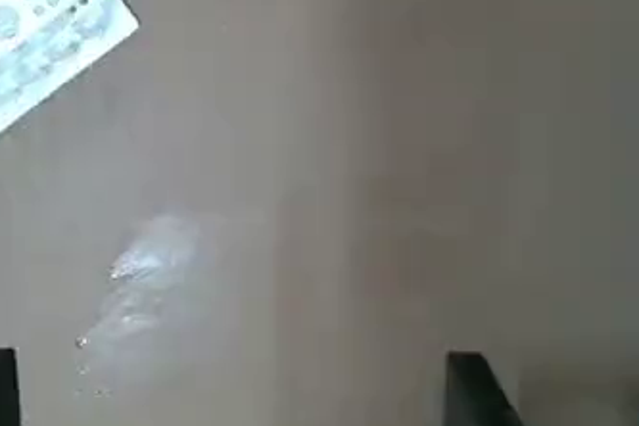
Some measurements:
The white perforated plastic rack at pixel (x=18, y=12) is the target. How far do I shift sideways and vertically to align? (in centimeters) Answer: Jog 16.4 cm to the left and 8.1 cm up.
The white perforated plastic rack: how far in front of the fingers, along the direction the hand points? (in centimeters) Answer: Roughly 33.5 cm.
